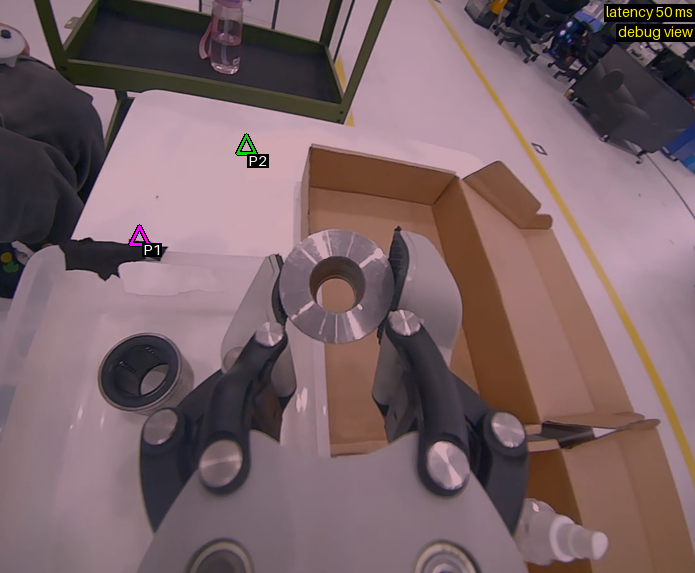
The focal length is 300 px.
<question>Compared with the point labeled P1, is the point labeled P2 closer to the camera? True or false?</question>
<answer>false</answer>
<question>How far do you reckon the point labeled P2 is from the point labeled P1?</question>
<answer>roughly 19.4 cm</answer>
